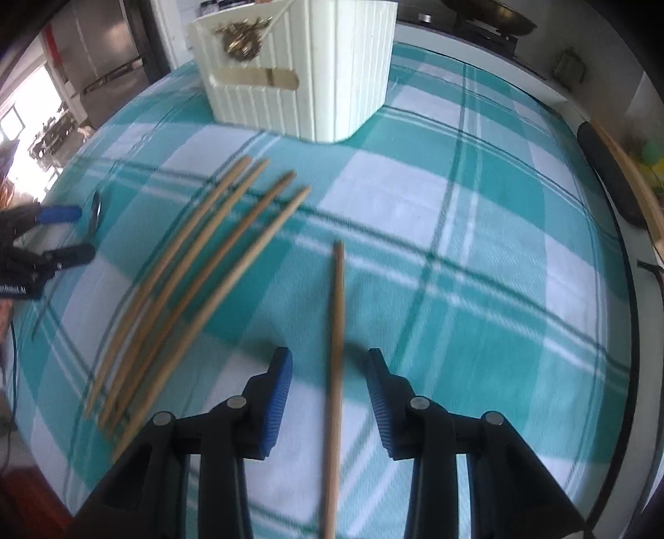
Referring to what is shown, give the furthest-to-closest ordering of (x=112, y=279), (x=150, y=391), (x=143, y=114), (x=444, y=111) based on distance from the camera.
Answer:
(x=143, y=114)
(x=444, y=111)
(x=112, y=279)
(x=150, y=391)

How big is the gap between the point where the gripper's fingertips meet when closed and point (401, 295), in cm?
5.2

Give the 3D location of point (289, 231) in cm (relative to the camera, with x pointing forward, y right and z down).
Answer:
(15.6, -2.4, -3.4)

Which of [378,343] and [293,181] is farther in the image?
[293,181]

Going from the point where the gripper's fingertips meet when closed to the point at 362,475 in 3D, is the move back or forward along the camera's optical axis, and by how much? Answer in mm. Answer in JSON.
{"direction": "back", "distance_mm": 26}

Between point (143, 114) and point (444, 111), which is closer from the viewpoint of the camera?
point (444, 111)

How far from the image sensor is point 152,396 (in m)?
0.11

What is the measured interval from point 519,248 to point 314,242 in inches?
6.06

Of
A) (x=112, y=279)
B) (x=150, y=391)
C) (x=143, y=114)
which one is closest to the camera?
(x=150, y=391)

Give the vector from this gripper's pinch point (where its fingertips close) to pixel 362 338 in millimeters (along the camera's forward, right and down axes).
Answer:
(2, 17, -10)

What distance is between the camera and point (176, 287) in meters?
0.14

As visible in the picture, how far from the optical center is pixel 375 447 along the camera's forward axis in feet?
0.36

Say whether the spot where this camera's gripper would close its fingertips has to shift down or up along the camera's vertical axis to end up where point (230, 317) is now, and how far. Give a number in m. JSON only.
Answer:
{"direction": "up", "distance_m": 0.019}

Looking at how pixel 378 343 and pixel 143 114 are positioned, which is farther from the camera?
pixel 143 114

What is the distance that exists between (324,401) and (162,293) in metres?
0.12

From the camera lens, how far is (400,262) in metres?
0.15

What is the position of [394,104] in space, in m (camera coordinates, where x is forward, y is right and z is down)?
(0.222, 0.074, -0.201)

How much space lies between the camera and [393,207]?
6.44 inches

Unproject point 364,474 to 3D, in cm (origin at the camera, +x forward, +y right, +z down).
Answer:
(10.3, 1.9, 9.6)

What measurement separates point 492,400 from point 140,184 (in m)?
0.33

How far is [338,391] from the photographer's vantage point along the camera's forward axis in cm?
12.0

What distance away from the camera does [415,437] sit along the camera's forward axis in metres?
0.07

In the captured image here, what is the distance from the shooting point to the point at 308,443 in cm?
11.0

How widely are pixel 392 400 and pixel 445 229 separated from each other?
0.402 ft

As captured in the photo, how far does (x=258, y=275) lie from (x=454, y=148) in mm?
208

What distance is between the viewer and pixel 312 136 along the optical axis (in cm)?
18.4

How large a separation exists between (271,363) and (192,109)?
1.076 ft
